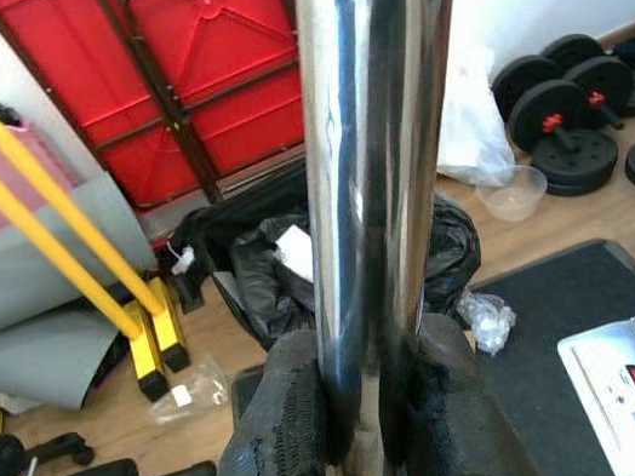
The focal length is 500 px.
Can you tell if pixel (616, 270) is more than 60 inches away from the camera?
No.

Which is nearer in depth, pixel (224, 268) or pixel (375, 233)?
pixel (375, 233)

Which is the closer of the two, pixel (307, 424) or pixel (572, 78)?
pixel (307, 424)

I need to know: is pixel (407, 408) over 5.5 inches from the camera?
No.

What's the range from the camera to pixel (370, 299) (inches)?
2.7

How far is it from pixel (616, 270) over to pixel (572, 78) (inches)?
19.3

